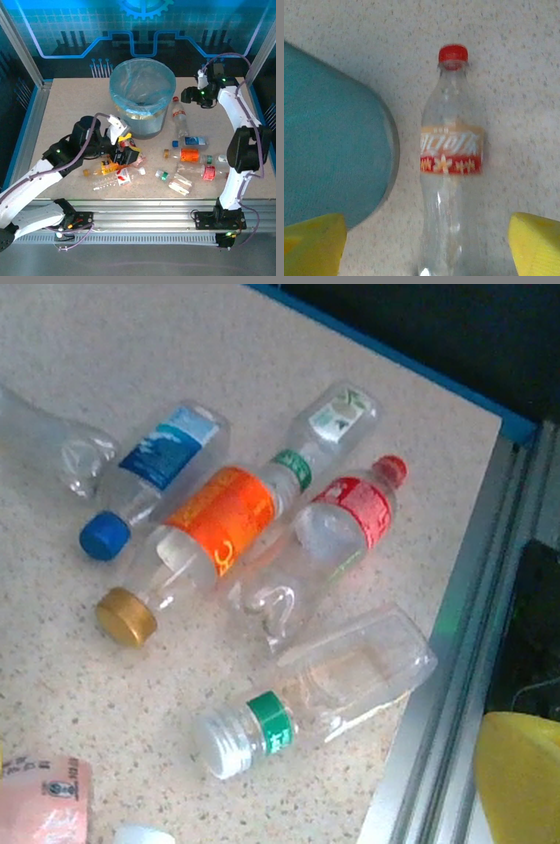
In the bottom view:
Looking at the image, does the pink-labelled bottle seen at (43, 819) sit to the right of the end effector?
nope

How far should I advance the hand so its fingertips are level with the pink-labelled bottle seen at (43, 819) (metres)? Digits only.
0.106

